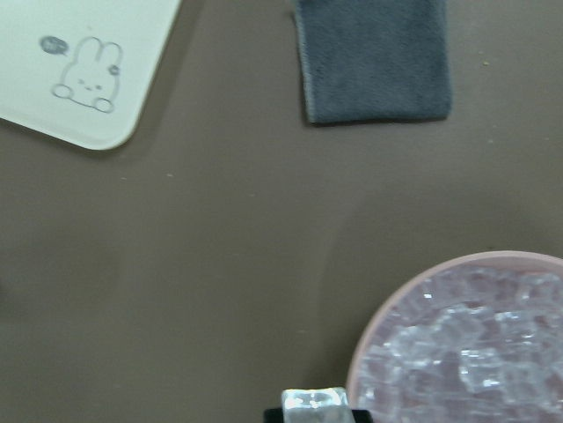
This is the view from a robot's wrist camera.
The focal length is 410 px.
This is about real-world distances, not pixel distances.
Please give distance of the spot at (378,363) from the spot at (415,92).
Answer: 224 mm
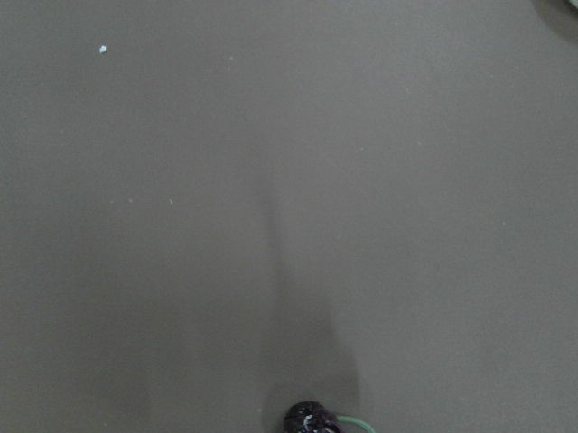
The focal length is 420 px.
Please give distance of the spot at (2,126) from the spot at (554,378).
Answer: 265 mm
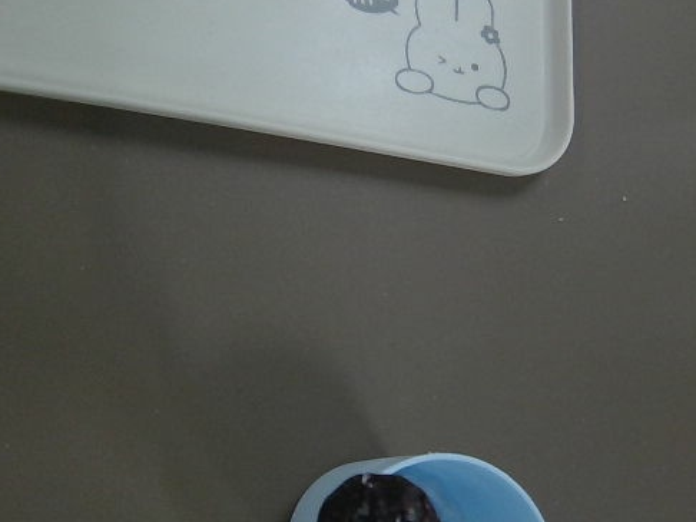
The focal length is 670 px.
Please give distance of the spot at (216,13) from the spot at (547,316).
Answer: 197 mm
